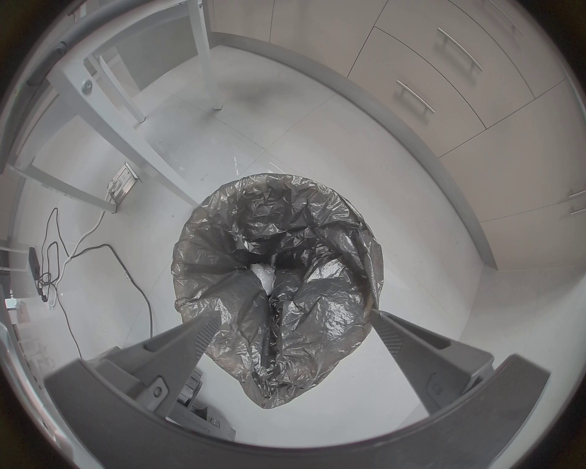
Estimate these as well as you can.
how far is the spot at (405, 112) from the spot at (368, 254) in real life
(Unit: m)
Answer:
0.590 m
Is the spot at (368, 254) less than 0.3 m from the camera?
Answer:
yes
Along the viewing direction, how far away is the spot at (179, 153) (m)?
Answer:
0.392 m
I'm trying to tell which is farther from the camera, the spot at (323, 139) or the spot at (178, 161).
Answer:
the spot at (323, 139)
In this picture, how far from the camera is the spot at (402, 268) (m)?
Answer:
0.463 m
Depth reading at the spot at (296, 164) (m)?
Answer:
0.446 m
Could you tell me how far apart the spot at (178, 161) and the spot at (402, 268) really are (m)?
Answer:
0.802 m
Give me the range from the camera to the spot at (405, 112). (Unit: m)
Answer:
0.387 m
